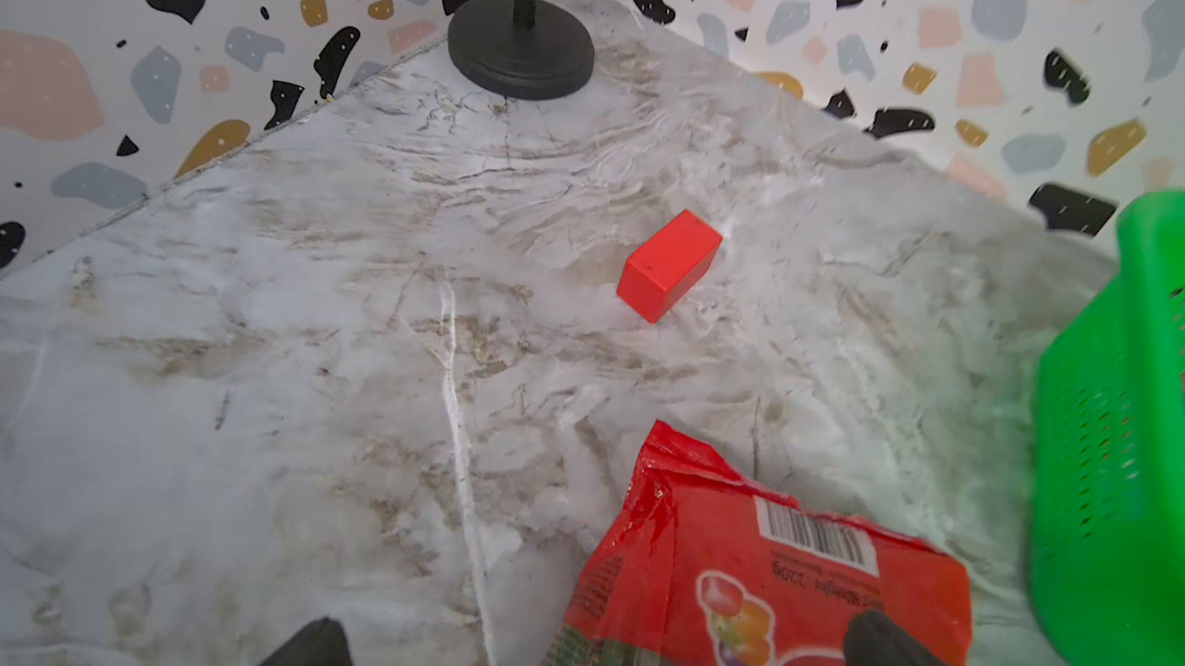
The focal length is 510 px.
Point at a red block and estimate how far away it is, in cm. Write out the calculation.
Location: (667, 264)
Edge pixels: (629, 303), (707, 225)
Size in pixels = √((707 - 629)² + (303 - 225)²) = 110 px
True size ≈ 6.2 cm
Distance from the camera = focal length × true size / size in pixels = 510 × 6.2 / 110 = 28.7 cm
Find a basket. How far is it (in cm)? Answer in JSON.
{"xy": [1115, 463], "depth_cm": 20.8}
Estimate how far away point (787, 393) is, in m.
0.279
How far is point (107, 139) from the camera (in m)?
0.299
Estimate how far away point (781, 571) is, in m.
0.174
